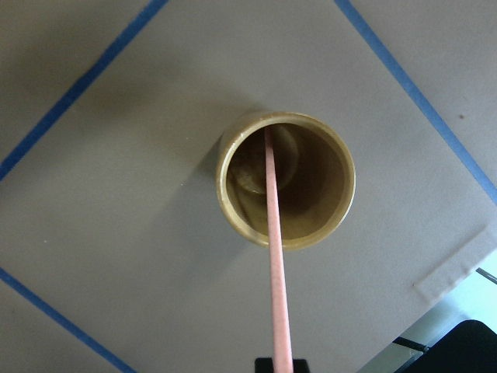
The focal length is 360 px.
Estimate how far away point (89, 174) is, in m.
0.33
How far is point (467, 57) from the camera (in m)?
0.33
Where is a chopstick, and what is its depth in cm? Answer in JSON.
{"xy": [274, 256], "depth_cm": 17.0}
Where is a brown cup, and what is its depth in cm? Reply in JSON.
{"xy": [342, 179], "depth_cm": 23.0}
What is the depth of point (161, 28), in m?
0.30
